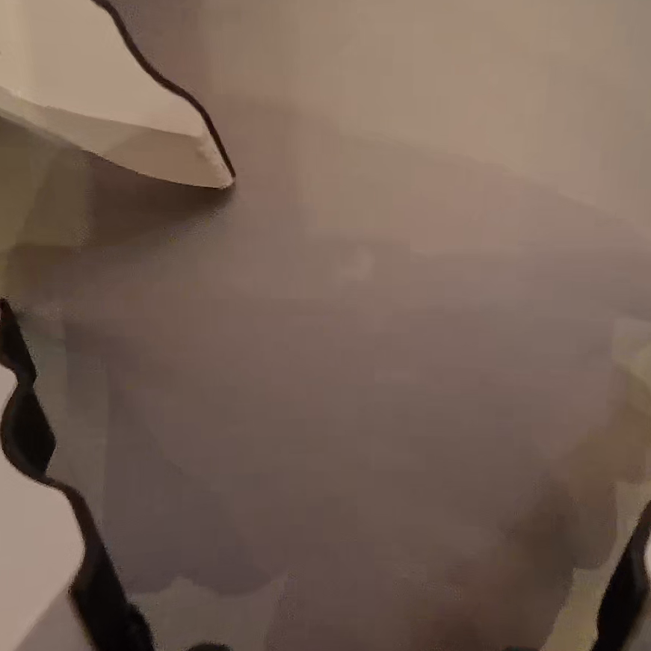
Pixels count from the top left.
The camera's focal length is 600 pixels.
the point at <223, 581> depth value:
0.135 metres
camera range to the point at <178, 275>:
0.144 metres
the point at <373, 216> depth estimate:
0.143 metres
